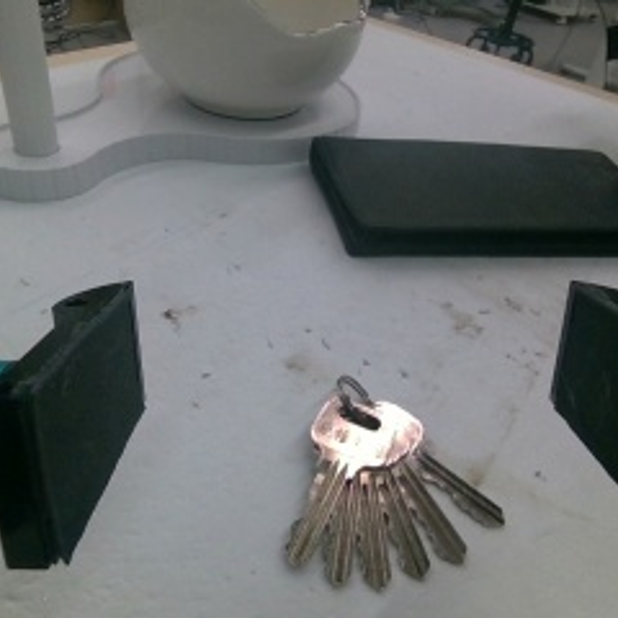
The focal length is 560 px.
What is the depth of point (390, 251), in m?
0.26
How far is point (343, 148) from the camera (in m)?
0.30
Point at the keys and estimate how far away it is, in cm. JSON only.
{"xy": [374, 485], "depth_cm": 16.4}
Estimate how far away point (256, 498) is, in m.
0.16
